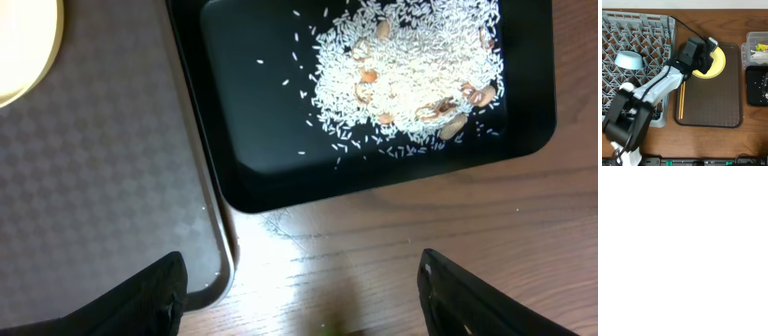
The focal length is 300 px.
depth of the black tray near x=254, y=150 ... 27.6 centimetres
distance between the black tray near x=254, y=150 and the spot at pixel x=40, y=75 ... 19.2 centimetres
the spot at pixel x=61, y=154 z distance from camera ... 27.3 centimetres
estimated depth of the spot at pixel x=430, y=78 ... 26.2 centimetres
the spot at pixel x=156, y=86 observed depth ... 26.3 centimetres
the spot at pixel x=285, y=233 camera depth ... 29.5 centimetres
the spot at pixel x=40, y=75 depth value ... 25.6 centimetres
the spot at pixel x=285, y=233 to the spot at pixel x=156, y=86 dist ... 17.8 centimetres
